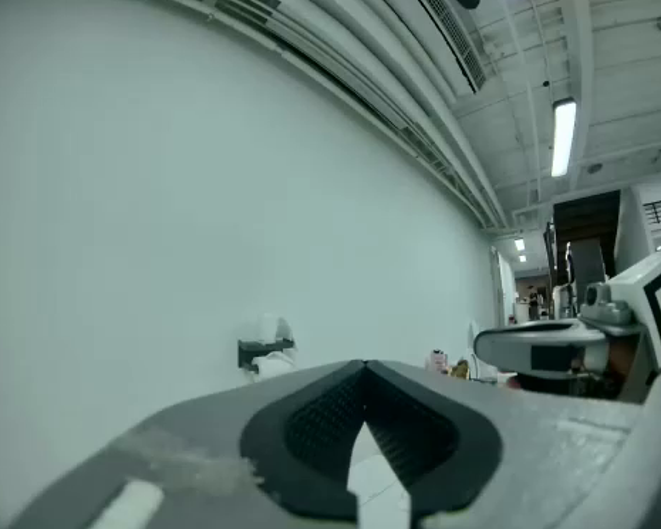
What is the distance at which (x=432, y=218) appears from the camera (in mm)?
1840

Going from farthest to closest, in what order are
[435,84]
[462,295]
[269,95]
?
[462,295] > [435,84] > [269,95]

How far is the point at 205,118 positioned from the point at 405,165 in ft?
5.112

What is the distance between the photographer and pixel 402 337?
4.240 feet

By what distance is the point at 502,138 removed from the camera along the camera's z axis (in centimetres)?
164.9

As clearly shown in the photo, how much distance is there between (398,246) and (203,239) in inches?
45.02

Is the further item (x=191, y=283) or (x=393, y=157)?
(x=393, y=157)

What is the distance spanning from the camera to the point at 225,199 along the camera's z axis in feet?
2.396

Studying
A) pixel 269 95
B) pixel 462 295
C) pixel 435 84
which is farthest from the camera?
pixel 462 295

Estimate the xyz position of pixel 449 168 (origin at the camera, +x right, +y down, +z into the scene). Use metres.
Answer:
(1.274, -1.035, 1.960)

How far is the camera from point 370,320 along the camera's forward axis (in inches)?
44.45

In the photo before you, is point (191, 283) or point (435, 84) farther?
point (435, 84)

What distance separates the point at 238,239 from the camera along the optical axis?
749 mm

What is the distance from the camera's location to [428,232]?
5.694 ft

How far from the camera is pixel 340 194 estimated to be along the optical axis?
3.680ft

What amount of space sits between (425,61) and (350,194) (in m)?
1.277

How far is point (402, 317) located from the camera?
4.320ft

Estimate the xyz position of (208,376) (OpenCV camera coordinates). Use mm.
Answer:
(-396, 359, 619)

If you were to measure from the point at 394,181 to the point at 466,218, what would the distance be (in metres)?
1.766

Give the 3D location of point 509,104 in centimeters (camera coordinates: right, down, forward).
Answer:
(164.3, -149.7, 128.2)

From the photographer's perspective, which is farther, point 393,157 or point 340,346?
point 393,157

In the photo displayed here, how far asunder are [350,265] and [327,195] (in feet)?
1.233

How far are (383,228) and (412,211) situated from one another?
1.600 ft
